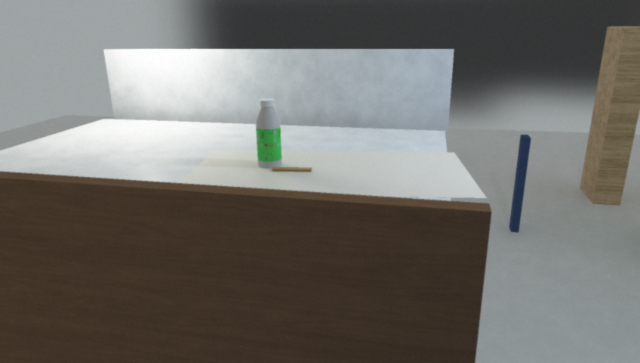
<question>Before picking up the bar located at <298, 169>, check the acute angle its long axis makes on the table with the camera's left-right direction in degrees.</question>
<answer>6</answer>
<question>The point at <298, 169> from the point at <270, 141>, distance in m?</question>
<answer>0.084</answer>
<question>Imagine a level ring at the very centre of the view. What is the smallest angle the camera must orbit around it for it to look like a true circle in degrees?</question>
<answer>71</answer>
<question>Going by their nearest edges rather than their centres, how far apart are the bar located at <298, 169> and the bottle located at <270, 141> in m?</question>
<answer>0.008</answer>
